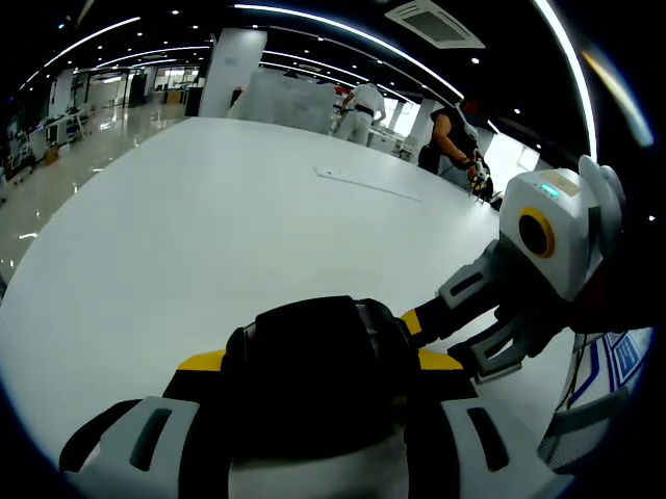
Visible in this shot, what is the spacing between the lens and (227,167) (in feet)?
1.156

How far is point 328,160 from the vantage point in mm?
564

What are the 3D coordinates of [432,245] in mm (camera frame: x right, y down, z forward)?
(187, -13, 361)

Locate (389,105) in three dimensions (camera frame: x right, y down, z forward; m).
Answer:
(1.825, -4.347, 5.223)

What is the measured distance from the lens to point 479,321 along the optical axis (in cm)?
23.8

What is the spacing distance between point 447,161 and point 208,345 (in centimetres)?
159.5

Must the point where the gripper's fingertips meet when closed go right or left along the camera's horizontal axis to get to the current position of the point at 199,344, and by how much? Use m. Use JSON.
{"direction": "left", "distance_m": 0.094}

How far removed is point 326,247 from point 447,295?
0.152 metres

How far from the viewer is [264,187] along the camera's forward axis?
32.9 centimetres

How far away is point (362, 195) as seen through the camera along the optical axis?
17.03 inches

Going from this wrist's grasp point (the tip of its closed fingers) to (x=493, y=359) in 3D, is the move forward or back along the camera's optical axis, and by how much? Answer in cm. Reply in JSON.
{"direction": "back", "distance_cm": 2.4}

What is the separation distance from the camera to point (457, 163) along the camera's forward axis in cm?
118.2

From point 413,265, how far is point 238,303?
0.228 metres

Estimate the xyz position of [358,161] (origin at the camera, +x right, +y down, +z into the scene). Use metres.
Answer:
(0.100, -0.298, 0.668)

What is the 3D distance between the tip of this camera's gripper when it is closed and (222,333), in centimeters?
8.4

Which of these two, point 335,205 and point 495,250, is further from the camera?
point 335,205

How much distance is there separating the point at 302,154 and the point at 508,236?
1.775 ft

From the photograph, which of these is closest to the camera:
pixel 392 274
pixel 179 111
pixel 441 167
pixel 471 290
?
pixel 471 290

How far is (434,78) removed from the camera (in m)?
3.598

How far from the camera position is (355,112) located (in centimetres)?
244.3

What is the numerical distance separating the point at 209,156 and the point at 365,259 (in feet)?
1.233

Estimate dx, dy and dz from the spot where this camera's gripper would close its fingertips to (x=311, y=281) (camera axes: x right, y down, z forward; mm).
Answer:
(-19, -32, 93)

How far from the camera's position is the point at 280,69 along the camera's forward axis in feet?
15.163

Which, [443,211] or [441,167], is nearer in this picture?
[443,211]

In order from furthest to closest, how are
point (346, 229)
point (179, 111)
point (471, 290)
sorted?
point (179, 111), point (346, 229), point (471, 290)

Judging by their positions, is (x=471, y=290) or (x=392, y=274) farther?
(x=392, y=274)

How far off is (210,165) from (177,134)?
0.317 meters
